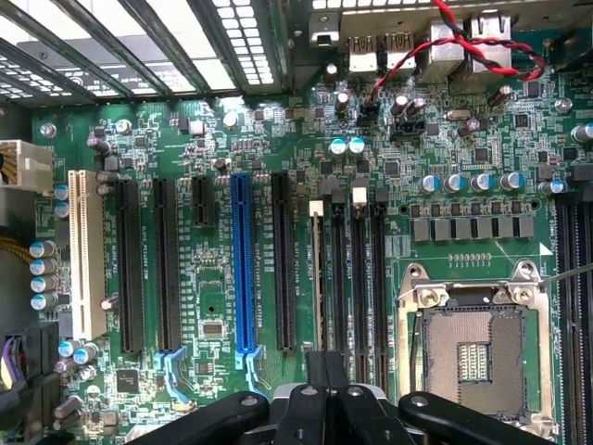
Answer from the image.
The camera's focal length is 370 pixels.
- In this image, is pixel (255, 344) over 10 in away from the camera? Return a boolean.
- False
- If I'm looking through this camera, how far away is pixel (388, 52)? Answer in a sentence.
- It's 7 in away.
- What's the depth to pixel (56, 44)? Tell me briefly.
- Approximately 5 in.
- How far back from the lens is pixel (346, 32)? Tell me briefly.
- 7 in or so.
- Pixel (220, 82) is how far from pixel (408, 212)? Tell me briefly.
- Roughly 5 in in a straight line.
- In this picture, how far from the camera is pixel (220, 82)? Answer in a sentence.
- Its depth is about 7 in.
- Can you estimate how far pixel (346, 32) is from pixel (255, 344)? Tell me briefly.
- Estimated: 6 in.
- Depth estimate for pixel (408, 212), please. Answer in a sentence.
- The camera is 7 in from pixel (408, 212).
